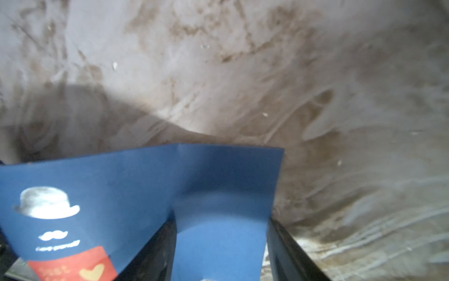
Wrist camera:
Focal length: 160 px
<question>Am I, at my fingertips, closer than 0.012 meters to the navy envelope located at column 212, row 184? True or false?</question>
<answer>False</answer>
